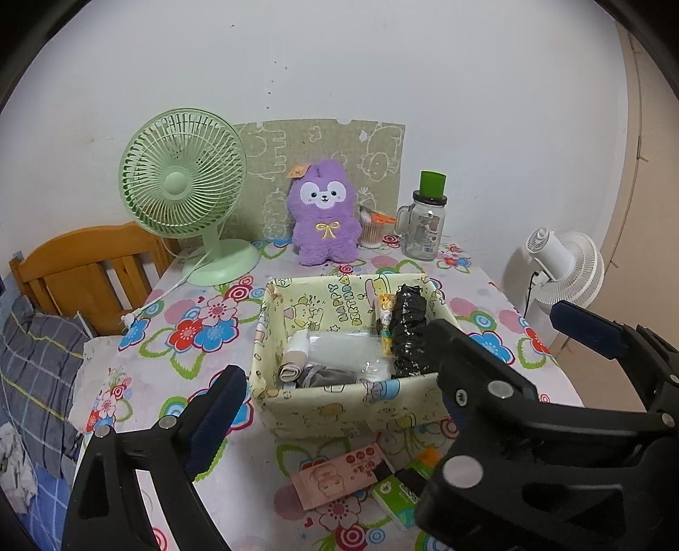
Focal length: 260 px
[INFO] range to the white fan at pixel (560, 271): 56.5 cm.
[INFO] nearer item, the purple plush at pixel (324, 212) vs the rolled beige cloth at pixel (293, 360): The rolled beige cloth.
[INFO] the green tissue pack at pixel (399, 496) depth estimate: 17.2 cm.
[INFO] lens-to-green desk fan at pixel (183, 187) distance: 30.1 cm.
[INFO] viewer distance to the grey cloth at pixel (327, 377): 24.4 cm.
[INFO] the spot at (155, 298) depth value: 41.7 cm.
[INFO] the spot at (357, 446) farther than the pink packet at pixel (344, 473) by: 3.2 cm.
